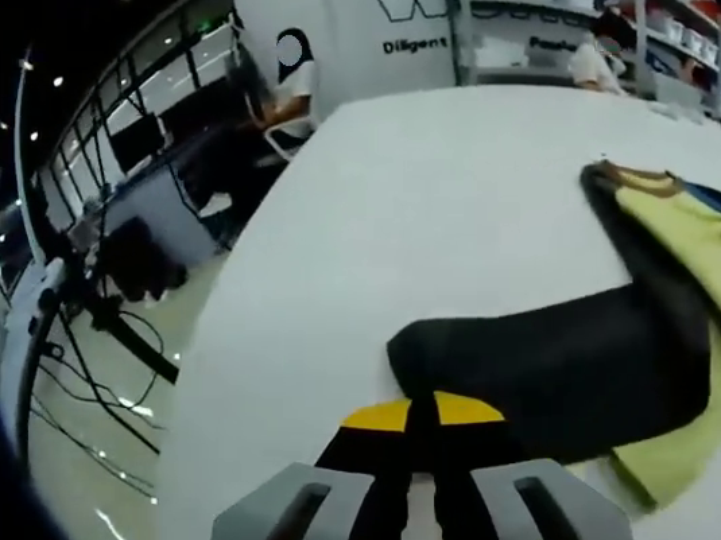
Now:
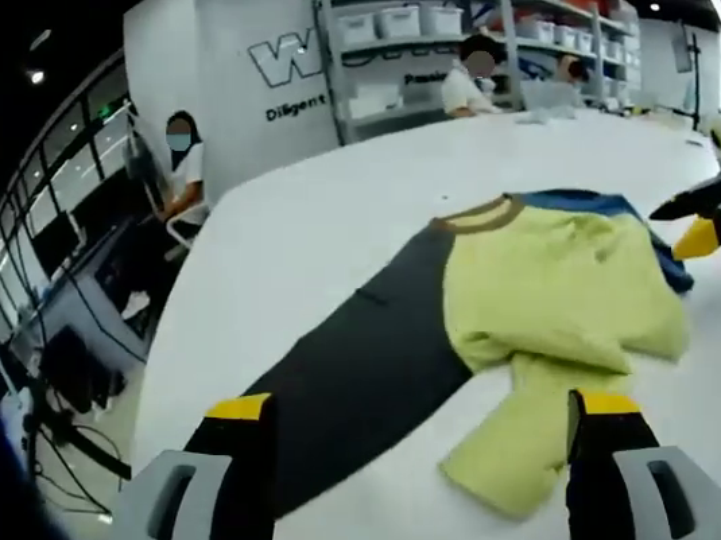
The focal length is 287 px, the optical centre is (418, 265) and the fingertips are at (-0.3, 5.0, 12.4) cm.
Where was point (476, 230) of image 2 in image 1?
[644, 191]
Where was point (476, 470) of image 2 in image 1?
[646, 455]
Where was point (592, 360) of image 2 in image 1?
out of view
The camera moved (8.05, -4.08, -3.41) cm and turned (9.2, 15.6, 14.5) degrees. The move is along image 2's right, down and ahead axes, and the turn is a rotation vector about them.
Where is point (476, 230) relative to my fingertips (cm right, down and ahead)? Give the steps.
In image 1: (644, 191)
Lens distortion: too large to triangulate
Estimated depth: about 34.0 cm
Right of the camera: about 7.1 cm
Down from the camera: about -4.2 cm
Offset = (right, down, depth) - fingertips = (7.1, -4.2, 34.0) - (-0.3, 5.0, 12.4) = (7.4, -9.2, 21.6) cm
Between the fingers? no
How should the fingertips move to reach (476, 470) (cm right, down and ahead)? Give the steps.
In image 1: (646, 455)
Lens distortion: too large to triangulate
Estimated depth: about 13.1 cm
Right of the camera: about 3.3 cm
Down from the camera: about 11.8 cm
Offset = (right, down, depth) - fingertips = (3.3, 11.8, 13.1) - (-0.3, 5.0, 12.4) = (3.6, 6.8, 0.7) cm
Between the fingers? no
